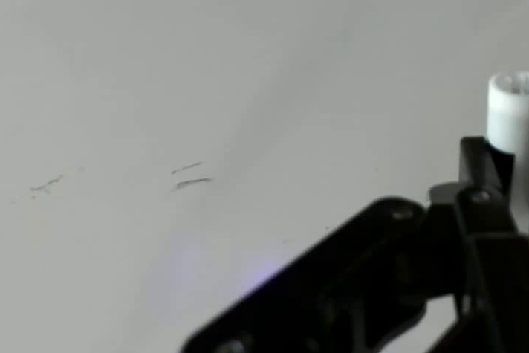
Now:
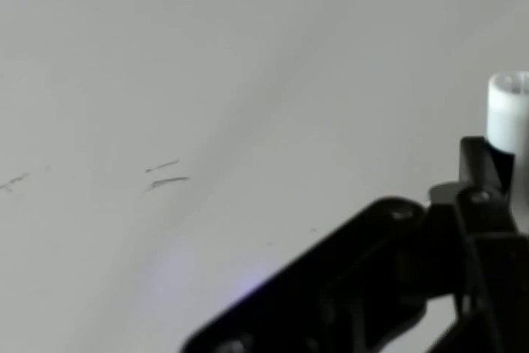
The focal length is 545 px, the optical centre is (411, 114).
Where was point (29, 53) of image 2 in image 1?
[59, 61]
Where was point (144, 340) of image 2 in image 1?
[173, 329]
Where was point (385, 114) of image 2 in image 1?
[393, 117]
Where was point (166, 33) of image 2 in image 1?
[185, 39]
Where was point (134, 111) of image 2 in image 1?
[158, 115]
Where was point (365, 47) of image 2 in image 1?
[374, 52]
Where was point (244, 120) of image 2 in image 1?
[261, 123]
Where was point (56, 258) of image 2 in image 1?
[91, 253]
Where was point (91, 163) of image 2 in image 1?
[120, 164]
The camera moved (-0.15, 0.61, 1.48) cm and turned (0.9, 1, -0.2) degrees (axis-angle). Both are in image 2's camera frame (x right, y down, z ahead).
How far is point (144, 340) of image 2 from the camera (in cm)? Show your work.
Same point in image 1: (173, 329)
Lens distortion: small
Corrected for the turn = (173, 329) rotated by (-0.9, -1, 0.2) degrees = (159, 340)
Parallax in x = 159 - 144 = 15 px
Pixels from centre = 159 - 411 = -252 px
Depth = (focal length * move right - pixels from centre * move ahead) / parallax = (545 * (-0.15) - (-252) * 1.48) / 15 = (-81.75 - (-372.96)) / 15 = 291.21 / 15 = 19.4 cm
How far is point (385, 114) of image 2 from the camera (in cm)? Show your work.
Same point in image 1: (393, 117)
Lens distortion: small
Corrected for the turn = (393, 117) rotated by (-0.9, -1, 0.2) degrees = (383, 125)
Parallax in y = 125 - 114 = 11 px
Pixels from centre = 125 - 114 = 11 px
Depth = (focal length * move down - pixels from centre * move ahead) / parallax = (545 * 0.61 - 11 * 1.48) / 11 = (332.45 - 16.28) / 11 = 316.17 / 11 = 28.7 cm
